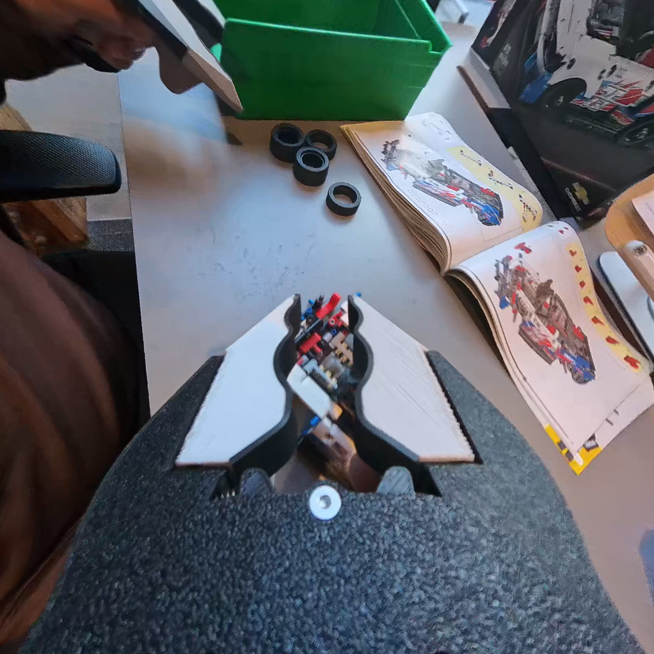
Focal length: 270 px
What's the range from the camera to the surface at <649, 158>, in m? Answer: ~0.364 m
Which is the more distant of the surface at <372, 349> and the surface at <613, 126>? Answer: the surface at <613, 126>
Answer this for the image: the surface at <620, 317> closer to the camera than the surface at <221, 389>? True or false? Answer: false
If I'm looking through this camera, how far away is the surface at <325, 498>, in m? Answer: ~0.055 m
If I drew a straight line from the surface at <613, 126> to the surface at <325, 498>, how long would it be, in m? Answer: ~0.624 m
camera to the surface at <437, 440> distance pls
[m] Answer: ~0.067 m
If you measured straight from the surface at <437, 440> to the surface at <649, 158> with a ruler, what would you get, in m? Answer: ~0.558 m
